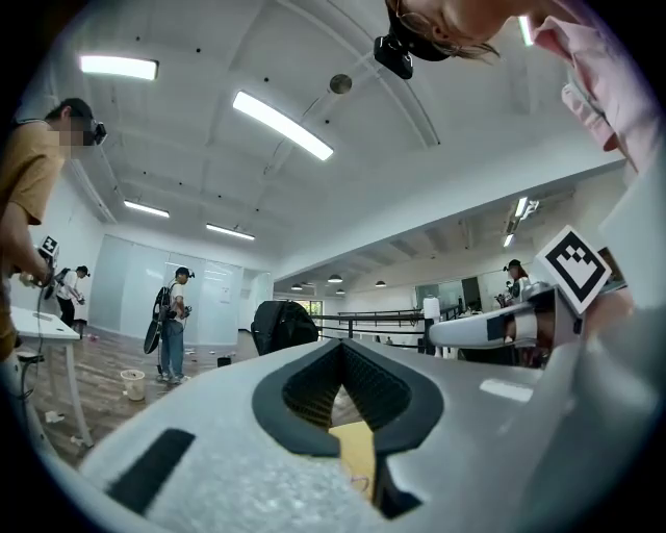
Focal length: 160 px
Input: Could you estimate how far pixel (438, 275) is from the camera? Answer in a sentence.
Output: Pixel (438, 275) sits 18.9 ft from the camera.
Input: Could you estimate how far pixel (425, 165) is from the camera? Answer in a sentence.
Output: Pixel (425, 165) sits 6.3 ft from the camera.
Input: Could you estimate how far pixel (203, 177) is from the camera? Answer in a sentence.
Output: Pixel (203, 177) sits 8.3 ft from the camera.
Input: Could you estimate how far pixel (191, 320) is from the camera? Answer in a sentence.
Output: Pixel (191, 320) sits 9.8 ft from the camera.
Input: Could you estimate how far pixel (273, 157) is from the camera? Answer in a sentence.
Output: Pixel (273, 157) sits 7.9 ft from the camera.
Input: Could you estimate how far pixel (362, 281) is from the camera? Answer in a sentence.
Output: Pixel (362, 281) sits 21.3 ft from the camera.
